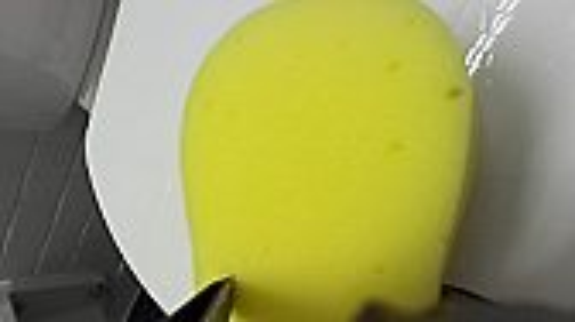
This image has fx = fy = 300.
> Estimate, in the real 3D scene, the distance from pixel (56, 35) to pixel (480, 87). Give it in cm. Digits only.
39.9
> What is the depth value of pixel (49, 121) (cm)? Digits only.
44.4
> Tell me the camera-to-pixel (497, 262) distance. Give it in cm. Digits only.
11.7
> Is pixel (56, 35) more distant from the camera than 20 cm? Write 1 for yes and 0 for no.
1
